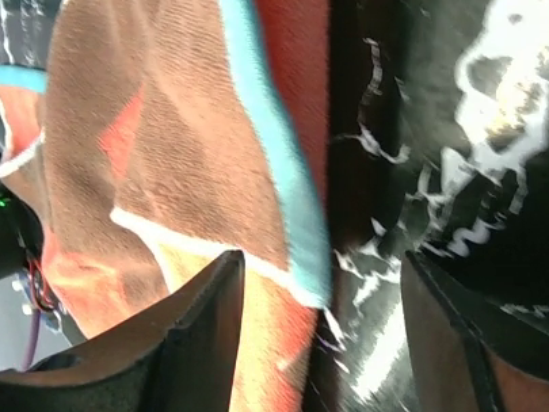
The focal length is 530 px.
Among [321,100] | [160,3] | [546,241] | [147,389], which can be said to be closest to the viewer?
[147,389]

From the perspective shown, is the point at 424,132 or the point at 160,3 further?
the point at 160,3

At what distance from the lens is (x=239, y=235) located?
0.570 feet

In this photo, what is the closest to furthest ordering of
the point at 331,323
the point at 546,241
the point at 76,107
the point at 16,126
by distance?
the point at 546,241 < the point at 331,323 < the point at 76,107 < the point at 16,126

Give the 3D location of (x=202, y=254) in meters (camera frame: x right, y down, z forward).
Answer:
(-0.026, 0.017, 0.196)

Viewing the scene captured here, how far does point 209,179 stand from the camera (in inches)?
6.96

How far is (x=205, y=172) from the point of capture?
0.18m

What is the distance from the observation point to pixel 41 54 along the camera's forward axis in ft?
1.00

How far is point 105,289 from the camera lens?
285 mm

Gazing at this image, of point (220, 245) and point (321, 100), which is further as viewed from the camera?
point (220, 245)

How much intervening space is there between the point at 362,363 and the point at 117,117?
0.462 ft

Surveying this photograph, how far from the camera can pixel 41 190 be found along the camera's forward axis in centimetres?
33.5

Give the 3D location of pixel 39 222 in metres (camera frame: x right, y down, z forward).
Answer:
(-0.157, 0.011, 0.375)

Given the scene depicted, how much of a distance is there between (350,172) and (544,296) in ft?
0.21

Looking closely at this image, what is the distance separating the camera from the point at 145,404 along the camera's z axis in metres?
0.07

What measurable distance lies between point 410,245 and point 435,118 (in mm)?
38

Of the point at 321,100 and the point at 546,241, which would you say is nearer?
the point at 546,241

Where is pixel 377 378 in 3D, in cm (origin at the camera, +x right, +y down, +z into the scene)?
(3.5, 5.8, 17.7)

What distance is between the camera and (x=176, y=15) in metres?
0.16

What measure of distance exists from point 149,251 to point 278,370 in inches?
3.49

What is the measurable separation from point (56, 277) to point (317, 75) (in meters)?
0.21

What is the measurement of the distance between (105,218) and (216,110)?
10.9 centimetres

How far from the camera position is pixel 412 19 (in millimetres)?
124
